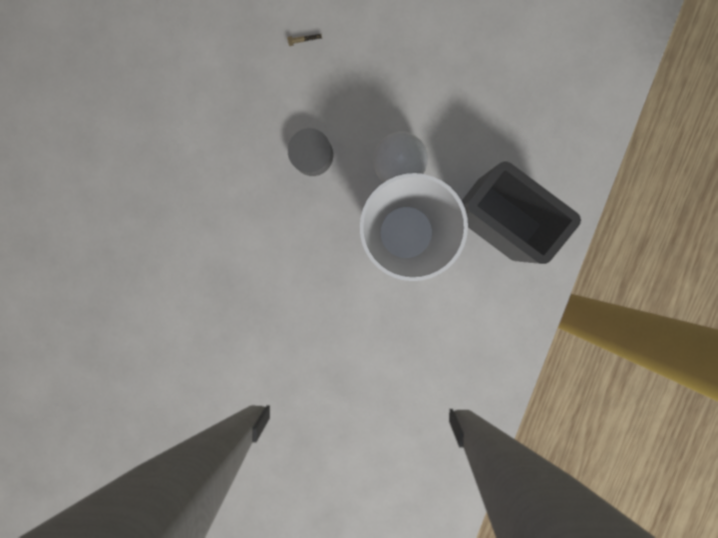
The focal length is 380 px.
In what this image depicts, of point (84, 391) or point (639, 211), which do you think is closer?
point (84, 391)

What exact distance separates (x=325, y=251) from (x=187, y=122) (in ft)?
0.72

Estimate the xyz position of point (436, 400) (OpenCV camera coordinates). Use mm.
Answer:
(89, 151, 441)

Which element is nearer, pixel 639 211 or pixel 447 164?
pixel 447 164

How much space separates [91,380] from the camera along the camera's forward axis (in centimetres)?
46.8

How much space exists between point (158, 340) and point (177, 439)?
12.4cm

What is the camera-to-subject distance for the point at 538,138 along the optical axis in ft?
1.37

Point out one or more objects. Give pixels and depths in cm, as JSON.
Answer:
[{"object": "bolt", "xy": [302, 39], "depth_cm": 42.2}, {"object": "bin", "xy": [519, 215], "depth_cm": 42.1}, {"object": "cylinder", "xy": [310, 151], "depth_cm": 41.3}, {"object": "cup", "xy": [413, 227], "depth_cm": 42.8}]

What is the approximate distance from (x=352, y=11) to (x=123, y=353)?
47.9 cm

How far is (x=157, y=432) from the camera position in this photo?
46.6cm

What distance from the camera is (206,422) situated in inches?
18.16

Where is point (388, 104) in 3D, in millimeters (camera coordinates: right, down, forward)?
(33, -184, 427)

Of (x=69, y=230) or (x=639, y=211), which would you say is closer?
(x=69, y=230)

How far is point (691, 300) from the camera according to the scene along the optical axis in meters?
1.02

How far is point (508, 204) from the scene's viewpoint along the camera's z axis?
0.42 metres

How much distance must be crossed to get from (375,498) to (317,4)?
0.57m

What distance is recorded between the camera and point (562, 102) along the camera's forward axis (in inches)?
16.31

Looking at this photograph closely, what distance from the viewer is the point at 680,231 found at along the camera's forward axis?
1.01 m
